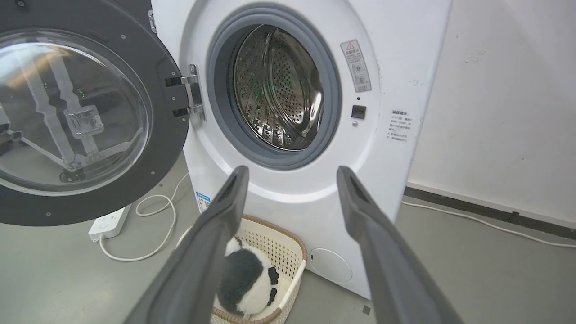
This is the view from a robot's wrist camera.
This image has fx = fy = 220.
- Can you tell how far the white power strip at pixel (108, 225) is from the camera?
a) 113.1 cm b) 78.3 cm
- b)
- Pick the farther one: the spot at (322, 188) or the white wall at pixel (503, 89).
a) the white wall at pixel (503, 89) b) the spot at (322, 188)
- a)
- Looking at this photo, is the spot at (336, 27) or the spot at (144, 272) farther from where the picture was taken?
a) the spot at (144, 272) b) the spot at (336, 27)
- a)
